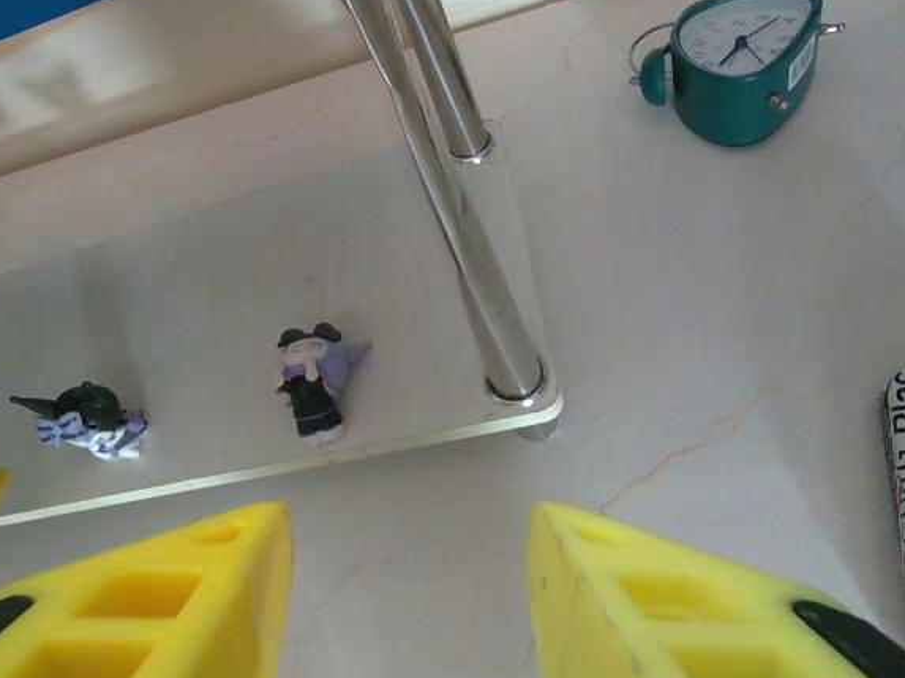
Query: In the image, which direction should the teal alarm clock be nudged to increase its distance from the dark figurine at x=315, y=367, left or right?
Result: right
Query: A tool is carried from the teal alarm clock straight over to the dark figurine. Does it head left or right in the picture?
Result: left
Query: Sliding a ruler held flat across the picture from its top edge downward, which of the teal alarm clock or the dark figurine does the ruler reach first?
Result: the teal alarm clock
